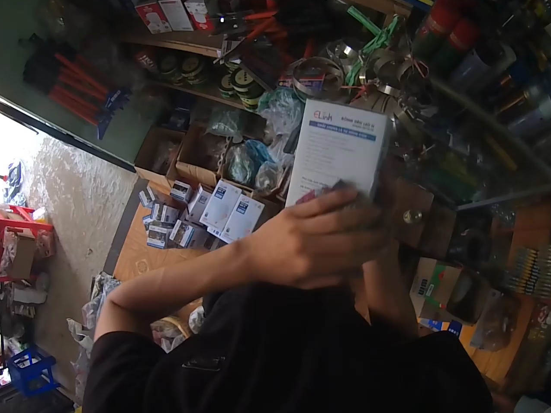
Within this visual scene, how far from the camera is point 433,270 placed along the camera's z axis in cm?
106.9

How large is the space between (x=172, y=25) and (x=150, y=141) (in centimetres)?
94.6

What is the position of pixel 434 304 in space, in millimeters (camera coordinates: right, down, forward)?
(695, 421, 960)

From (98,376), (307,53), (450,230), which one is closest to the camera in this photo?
(98,376)

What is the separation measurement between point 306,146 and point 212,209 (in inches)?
29.54

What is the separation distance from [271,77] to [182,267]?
533 millimetres

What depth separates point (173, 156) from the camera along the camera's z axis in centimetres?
137.0

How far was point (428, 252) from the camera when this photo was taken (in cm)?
121.0

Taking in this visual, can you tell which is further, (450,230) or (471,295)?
(450,230)

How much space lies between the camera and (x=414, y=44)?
53.6 cm

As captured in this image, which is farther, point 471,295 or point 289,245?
point 471,295

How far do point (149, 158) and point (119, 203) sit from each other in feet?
1.409

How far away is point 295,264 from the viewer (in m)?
0.290

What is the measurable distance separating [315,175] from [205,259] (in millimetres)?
178

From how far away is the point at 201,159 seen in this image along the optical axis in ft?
5.033

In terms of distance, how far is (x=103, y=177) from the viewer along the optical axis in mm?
1661

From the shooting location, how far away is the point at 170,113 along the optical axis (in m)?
1.352

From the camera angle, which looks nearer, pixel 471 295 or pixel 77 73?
pixel 77 73

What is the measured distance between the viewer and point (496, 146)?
678mm

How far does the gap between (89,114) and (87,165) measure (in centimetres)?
113.4

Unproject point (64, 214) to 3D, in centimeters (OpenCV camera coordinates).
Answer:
(-168.6, 5.6, 164.8)

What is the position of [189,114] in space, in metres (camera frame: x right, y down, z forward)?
(-0.455, -0.491, 1.315)

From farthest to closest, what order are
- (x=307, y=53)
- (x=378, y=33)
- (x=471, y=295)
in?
(x=471, y=295)
(x=307, y=53)
(x=378, y=33)
